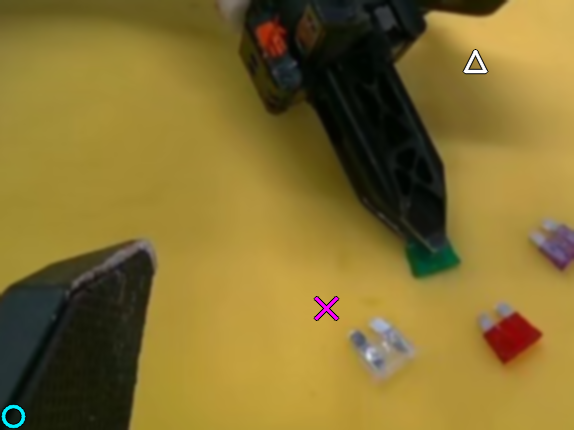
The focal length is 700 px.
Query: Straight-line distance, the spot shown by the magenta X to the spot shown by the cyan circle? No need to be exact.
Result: 7 inches.
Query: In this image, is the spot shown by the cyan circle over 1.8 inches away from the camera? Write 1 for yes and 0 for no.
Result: 1
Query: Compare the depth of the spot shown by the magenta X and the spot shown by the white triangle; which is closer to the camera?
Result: The spot shown by the magenta X.
